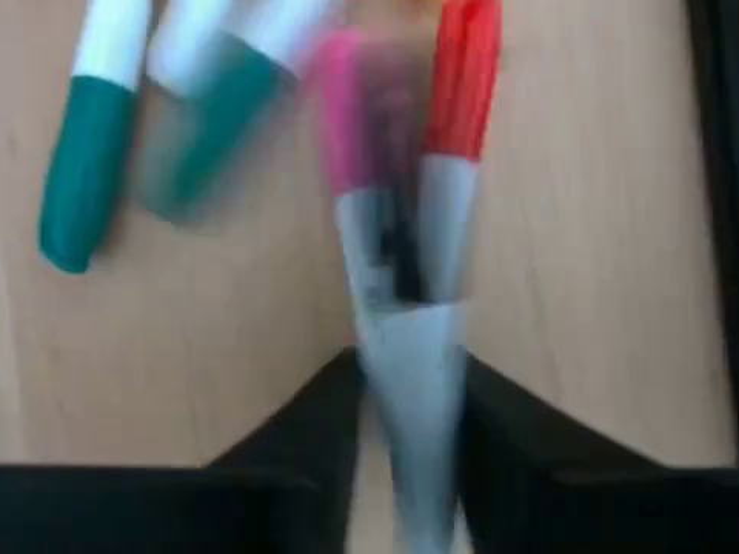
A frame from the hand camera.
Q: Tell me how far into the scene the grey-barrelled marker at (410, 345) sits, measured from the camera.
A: 3.4 inches.
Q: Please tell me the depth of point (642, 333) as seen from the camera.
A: Its depth is about 4.3 inches.
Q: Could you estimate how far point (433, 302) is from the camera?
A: Roughly 3.6 inches from the viewpoint.
